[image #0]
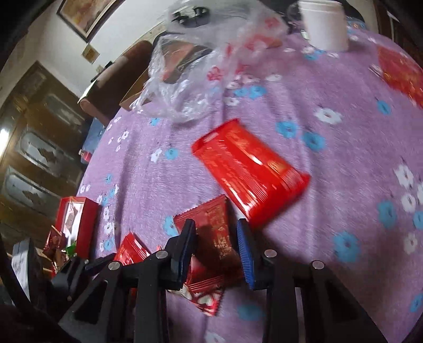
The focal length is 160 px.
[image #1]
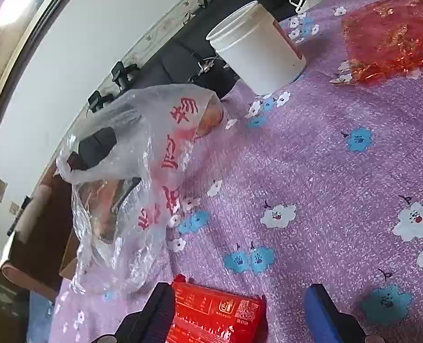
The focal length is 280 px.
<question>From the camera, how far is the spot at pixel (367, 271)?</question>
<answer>Roughly 12.7 cm</answer>
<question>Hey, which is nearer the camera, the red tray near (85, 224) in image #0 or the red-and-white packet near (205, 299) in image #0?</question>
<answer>The red-and-white packet</answer>
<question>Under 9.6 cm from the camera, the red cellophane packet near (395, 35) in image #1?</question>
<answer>No</answer>
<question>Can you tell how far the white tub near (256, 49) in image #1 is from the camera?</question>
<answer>Roughly 29.6 cm</answer>
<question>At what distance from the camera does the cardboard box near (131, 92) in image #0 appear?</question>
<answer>Roughly 38.5 cm</answer>
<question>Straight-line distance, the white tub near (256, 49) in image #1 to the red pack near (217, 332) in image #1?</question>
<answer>Roughly 28.8 cm</answer>
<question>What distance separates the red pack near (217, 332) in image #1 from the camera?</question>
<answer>Roughly 15.8 cm</answer>
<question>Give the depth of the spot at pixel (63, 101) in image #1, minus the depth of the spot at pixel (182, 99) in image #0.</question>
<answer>144.9 cm</answer>
